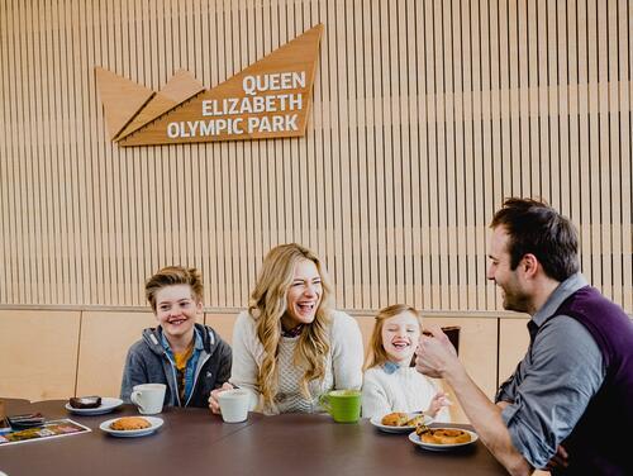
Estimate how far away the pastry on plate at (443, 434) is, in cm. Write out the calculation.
Edge pixels: (416, 434), (471, 437)
Real size: about 17.6 cm
Size in pixels = sqrt((471 - 416)^2 + (437 - 434)^2) = 55 px
Focal length: about 690 px
Depth = focal length * real size / size in pixels = 690 * 17.6 / 55 = 220.8 cm
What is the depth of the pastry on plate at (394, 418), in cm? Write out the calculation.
Edge pixels: (380, 419), (408, 419)
Real size: about 9.5 cm
Size in pixels = 408 - 380 = 28 px
Depth = focal length * real size / size in pixels = 690 * 9.5 / 28 = 234.1 cm
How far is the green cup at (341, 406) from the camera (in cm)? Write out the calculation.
Edge pixels: (322, 404), (361, 404)
Real size: about 14.1 cm
Size in pixels = 361 - 322 = 39 px
Depth = focal length * real size / size in pixels = 690 * 14.1 / 39 = 249.5 cm
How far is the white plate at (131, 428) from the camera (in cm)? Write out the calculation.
Edge pixels: (99, 426), (162, 426)
Real size: about 22.0 cm
Size in pixels = 162 - 99 = 63 px
Depth = focal length * real size / size in pixels = 690 * 22.0 / 63 = 241.0 cm
